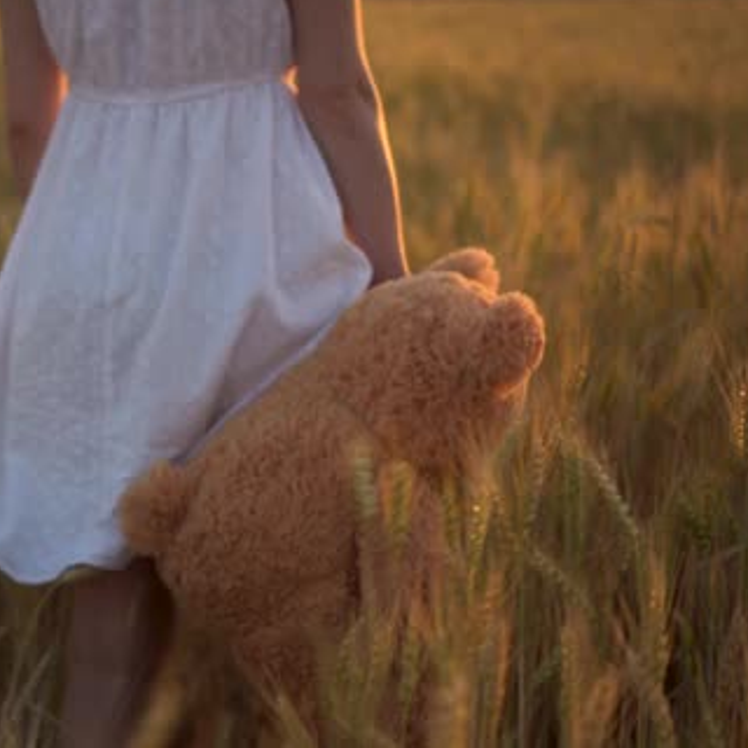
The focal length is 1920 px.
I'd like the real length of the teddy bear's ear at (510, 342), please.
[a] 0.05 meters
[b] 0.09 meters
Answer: [b] 0.09 meters
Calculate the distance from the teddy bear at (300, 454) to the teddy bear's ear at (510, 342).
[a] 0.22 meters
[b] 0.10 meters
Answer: [a] 0.22 meters
